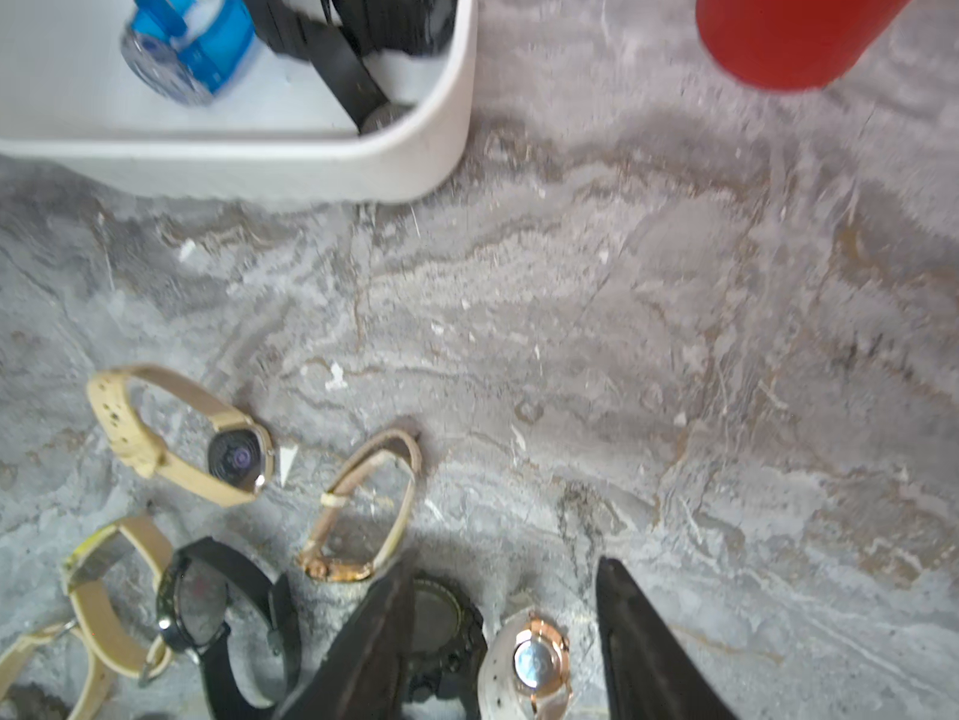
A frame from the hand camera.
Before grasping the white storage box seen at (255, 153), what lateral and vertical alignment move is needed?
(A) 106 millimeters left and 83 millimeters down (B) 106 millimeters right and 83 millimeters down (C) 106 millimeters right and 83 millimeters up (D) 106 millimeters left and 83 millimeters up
(D)
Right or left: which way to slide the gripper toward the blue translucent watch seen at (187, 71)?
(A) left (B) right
(A)
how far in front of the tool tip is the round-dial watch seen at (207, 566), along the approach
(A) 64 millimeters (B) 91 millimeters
(A)
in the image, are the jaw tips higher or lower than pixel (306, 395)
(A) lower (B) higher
(A)
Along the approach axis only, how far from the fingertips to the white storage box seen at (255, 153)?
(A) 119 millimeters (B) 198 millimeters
(A)
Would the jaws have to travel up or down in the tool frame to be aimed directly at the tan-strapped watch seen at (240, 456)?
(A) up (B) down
(B)
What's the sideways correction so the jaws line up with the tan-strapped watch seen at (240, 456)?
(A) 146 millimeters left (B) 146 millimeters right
(A)
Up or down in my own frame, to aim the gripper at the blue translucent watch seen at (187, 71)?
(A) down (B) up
(B)
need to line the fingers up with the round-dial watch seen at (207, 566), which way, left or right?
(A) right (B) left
(B)
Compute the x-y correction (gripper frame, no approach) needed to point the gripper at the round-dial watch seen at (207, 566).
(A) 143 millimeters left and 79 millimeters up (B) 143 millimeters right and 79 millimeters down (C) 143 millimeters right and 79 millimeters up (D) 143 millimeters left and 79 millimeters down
(D)
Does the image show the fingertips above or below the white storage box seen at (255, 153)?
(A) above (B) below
(B)
